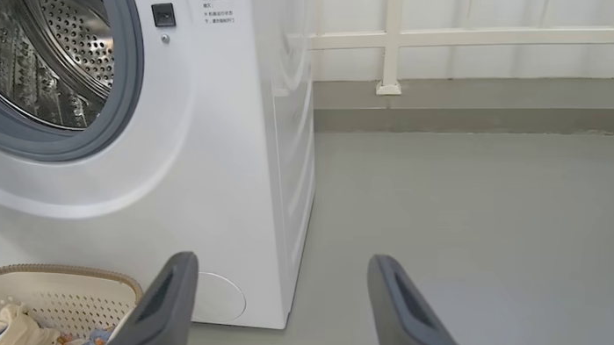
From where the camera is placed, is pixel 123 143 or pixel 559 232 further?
pixel 559 232

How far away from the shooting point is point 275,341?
609 millimetres

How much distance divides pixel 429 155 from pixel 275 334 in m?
0.633

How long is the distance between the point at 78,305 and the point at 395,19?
999 millimetres

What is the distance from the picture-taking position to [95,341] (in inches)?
23.02

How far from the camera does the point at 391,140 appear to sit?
1172 mm

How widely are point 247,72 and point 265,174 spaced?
11.3 cm

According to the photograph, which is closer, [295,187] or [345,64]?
[295,187]

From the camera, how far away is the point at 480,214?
0.860 metres

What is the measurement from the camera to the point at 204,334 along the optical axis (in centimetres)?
62.3

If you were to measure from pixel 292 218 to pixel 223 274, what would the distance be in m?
0.133

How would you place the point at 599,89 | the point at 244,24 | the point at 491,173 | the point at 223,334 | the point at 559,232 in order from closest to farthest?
1. the point at 244,24
2. the point at 223,334
3. the point at 559,232
4. the point at 491,173
5. the point at 599,89

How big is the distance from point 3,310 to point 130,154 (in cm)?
28.3

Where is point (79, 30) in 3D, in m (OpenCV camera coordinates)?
(-0.345, -0.217, 0.642)

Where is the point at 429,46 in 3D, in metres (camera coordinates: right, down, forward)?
(0.327, -0.337, 1.210)

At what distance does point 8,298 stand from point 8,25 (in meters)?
0.398

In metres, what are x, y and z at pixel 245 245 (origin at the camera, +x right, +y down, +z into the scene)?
(-0.075, 0.090, 0.528)

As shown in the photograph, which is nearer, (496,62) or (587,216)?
(587,216)

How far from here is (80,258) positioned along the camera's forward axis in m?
0.581

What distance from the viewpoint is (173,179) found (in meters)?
0.493

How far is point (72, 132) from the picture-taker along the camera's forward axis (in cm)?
52.7

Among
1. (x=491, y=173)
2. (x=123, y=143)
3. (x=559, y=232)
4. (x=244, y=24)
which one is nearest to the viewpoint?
(x=244, y=24)

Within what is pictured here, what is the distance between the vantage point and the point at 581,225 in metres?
0.813
